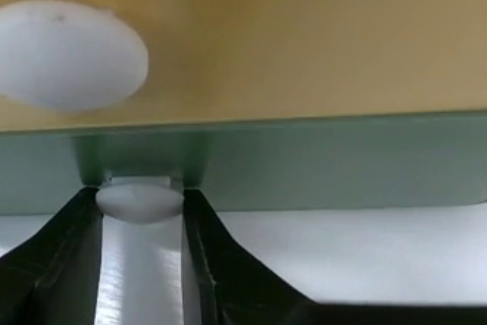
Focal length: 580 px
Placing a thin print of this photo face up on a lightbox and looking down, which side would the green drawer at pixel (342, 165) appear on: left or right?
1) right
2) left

1

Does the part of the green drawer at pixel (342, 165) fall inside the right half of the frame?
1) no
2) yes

2

